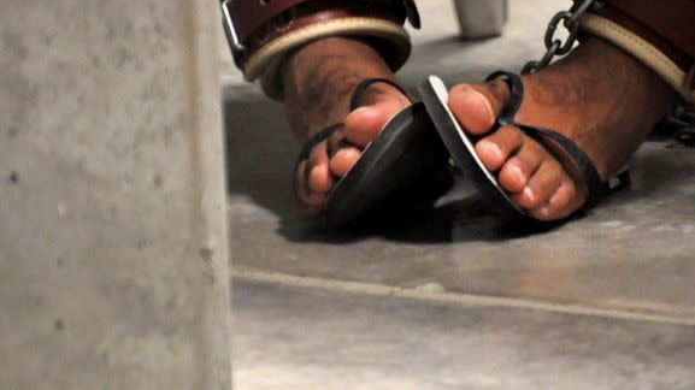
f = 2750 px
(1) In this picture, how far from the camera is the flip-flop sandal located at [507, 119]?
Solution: About 1.70 m
